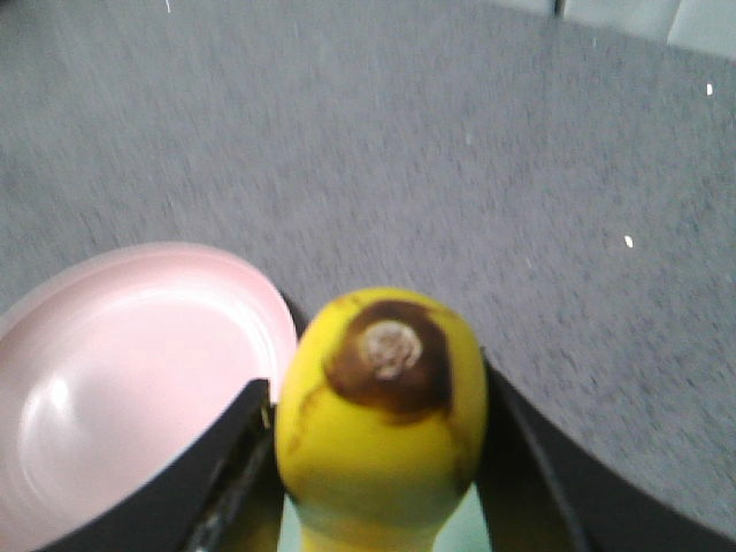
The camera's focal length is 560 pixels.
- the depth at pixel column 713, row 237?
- Somewhere near 15.0 in.
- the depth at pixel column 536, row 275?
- Somewhere near 14.7 in.
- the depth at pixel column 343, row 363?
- Somewhere near 3.4 in.
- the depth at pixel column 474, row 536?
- Somewhere near 2.5 in.
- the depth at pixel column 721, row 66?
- Somewhere near 19.4 in.
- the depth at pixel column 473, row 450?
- Somewhere near 3.3 in.
